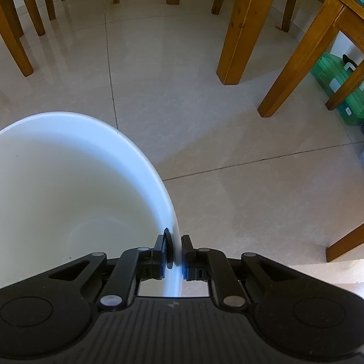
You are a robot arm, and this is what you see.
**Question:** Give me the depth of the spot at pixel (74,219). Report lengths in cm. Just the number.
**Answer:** 21.1

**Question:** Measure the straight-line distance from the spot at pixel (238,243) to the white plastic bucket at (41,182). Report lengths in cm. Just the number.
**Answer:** 39.0

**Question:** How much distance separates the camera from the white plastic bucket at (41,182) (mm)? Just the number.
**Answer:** 170

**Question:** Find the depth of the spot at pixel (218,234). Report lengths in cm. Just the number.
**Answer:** 38.6

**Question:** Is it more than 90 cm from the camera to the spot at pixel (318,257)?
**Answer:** No

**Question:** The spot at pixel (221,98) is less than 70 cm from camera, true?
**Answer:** Yes

